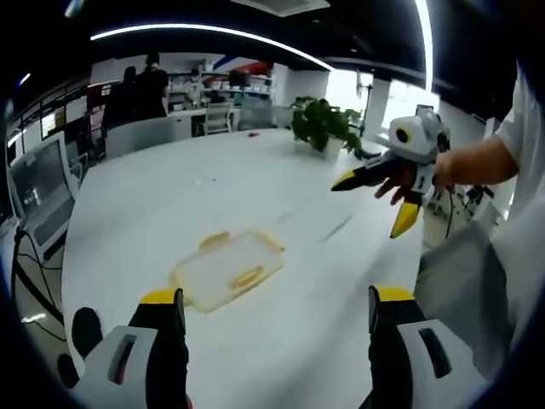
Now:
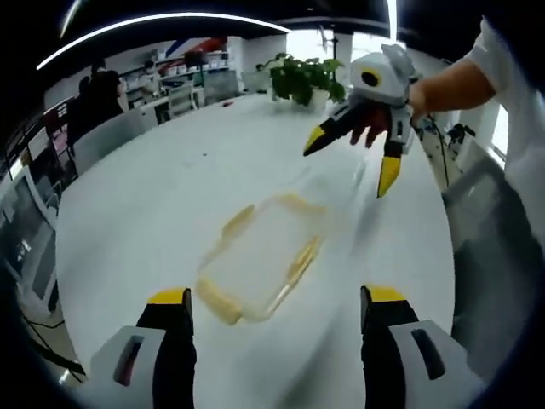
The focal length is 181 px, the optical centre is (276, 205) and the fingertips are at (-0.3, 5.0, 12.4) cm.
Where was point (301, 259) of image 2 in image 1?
[244, 279]
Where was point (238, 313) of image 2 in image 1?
[191, 302]
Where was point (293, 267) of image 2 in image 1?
[235, 283]
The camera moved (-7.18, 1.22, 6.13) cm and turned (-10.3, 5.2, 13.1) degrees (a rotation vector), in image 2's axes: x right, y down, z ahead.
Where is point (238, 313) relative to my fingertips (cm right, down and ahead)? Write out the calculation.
Same point in image 1: (191, 302)
Lens distortion: too large to triangulate
Estimated depth ≈ 16.6 cm
Right of the camera ≈ -4.1 cm
Down from the camera ≈ 11.7 cm
From the fingertips = (right, down, depth) - fingertips = (-4.1, 11.7, 16.6) - (-0.3, 5.0, 12.4) = (-3.8, 6.7, 4.2) cm
Between the fingers? no
